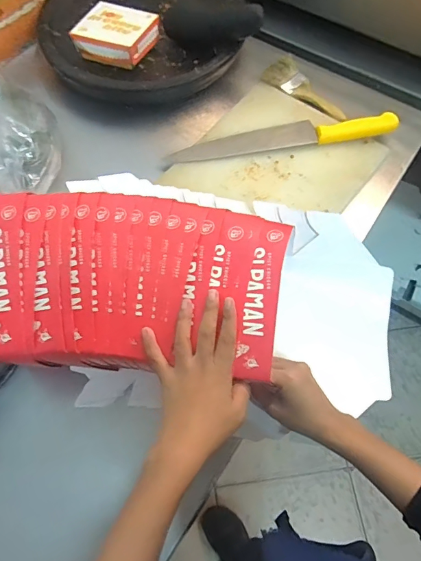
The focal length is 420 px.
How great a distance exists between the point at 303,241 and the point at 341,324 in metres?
0.115

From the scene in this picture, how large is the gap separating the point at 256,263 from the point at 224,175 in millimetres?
273

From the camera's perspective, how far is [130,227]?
0.434m

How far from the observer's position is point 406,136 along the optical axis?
27.18 inches

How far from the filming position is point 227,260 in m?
0.420

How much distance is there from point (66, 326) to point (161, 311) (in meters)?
0.094

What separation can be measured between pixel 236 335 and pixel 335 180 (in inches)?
13.98

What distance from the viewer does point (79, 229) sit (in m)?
0.431

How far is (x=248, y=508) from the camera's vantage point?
1.207m

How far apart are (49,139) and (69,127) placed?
0.352ft

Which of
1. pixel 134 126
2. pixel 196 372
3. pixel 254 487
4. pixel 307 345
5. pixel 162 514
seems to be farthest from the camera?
pixel 254 487

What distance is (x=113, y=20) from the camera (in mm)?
691

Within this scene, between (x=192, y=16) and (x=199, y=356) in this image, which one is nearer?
(x=199, y=356)

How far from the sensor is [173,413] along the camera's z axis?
0.366 meters

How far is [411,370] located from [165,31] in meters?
1.222

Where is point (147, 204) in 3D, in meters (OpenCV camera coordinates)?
(-0.068, -0.082, 0.446)

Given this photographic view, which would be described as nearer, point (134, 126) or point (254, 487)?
point (134, 126)

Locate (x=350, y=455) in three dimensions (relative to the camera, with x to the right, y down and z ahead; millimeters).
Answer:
(141, 176, 419)

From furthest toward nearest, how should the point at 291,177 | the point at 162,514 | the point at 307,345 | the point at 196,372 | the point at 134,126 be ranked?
1. the point at 134,126
2. the point at 291,177
3. the point at 307,345
4. the point at 196,372
5. the point at 162,514

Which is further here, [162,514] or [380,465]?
[380,465]

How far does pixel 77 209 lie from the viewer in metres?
0.437

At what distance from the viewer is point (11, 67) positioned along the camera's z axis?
0.750 metres

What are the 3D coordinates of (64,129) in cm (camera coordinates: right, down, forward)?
(-24.8, -25.6, 70.9)
